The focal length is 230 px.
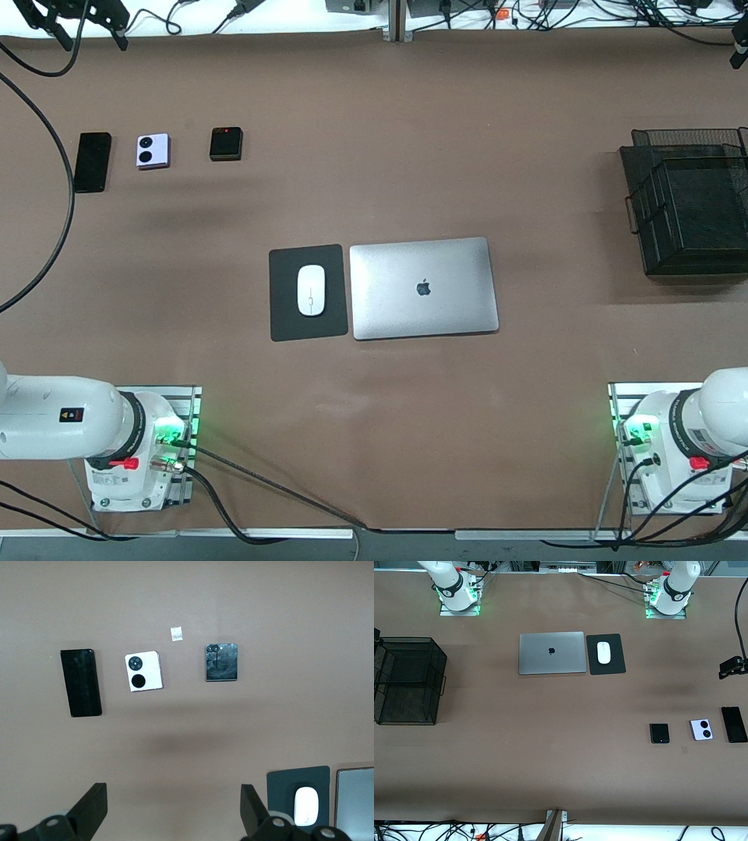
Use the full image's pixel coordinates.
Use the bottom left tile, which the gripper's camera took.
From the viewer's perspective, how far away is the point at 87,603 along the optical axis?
0.49m

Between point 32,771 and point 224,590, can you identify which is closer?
point 224,590

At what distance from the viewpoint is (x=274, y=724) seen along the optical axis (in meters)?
0.55

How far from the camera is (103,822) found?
1.957ft

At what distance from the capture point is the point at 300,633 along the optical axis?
511mm

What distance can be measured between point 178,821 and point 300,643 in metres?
0.54

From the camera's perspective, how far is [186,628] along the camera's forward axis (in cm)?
50.7

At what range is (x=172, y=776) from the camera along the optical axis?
1.882 ft

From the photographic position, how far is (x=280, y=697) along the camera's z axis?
539mm

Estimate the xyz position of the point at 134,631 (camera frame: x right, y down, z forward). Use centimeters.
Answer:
(-12.2, -16.1, 50.8)

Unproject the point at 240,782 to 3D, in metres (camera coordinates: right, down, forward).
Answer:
(0.131, 0.202, 0.578)

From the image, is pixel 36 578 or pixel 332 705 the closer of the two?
pixel 36 578

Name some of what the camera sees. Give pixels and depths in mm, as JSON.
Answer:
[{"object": "small white scrap", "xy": [177, 633], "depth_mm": 510}, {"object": "black flip phone", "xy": [221, 662], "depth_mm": 515}, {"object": "slab", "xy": [80, 683], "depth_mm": 519}]

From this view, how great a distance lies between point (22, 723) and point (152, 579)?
0.46m

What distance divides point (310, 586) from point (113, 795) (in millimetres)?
684

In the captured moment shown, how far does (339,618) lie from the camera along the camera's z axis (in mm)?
504

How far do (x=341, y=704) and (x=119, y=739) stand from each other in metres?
0.55
